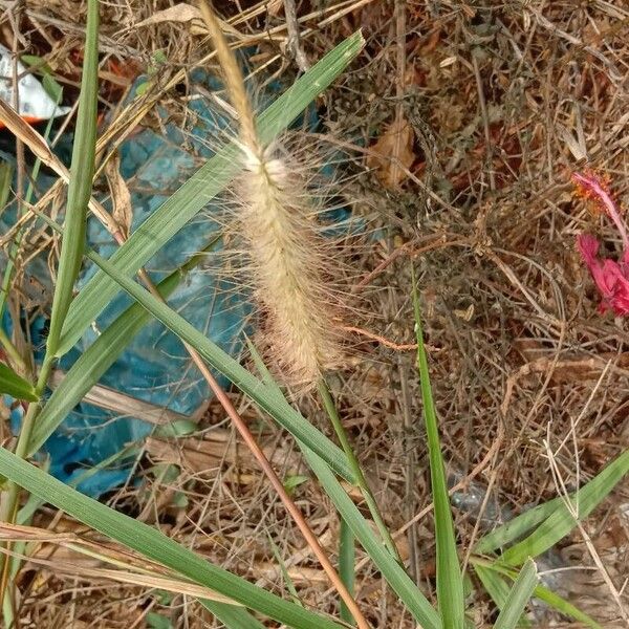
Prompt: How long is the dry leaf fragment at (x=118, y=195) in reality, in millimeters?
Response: Approx. 36 mm.

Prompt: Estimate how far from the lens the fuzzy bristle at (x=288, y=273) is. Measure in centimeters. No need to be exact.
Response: Approx. 36 cm.

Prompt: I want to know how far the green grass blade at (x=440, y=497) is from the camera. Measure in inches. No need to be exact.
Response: Approx. 14 in.

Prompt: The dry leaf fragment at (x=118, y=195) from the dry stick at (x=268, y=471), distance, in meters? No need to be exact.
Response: Approx. 0.15 m.

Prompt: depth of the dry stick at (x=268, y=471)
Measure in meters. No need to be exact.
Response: Approx. 0.40 m.

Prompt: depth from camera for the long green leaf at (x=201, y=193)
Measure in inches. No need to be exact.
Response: Approx. 16 in.

